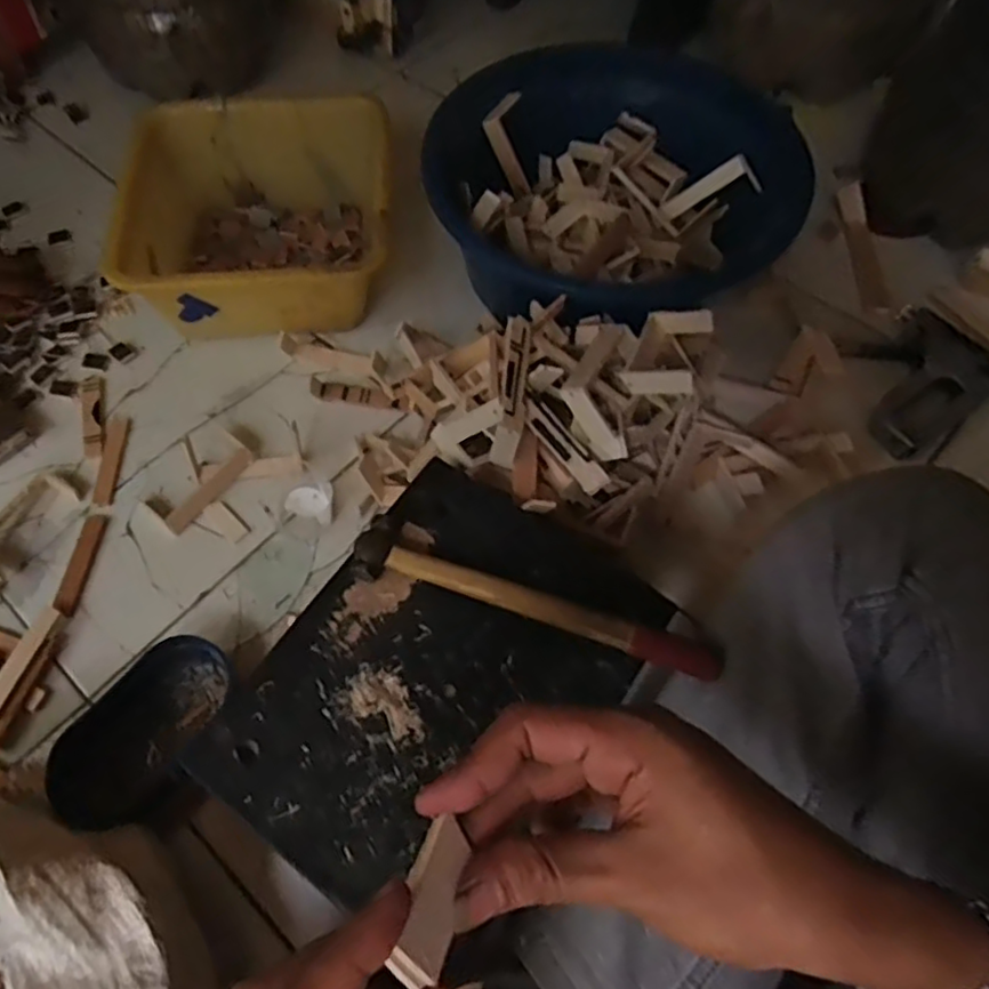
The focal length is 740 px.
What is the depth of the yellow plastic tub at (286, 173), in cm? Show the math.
Edges: (108, 230), (391, 230)
True span parallel to the image plane: about 30.3 cm
Span in pixels = 391 - 108 = 283 px
Depth = focal length * true span / span in pixels = 740 * 30.3 / 283 = 79.2 cm
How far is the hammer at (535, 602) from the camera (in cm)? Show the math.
Edges: (356, 541), (718, 676)
True span parallel to the image plane: about 25.9 cm
Span in pixels = sqrt((718 - 356)^2 + (676 - 541)^2) = 386 px
Depth = focal length * true span / span in pixels = 740 * 25.9 / 386 = 49.7 cm
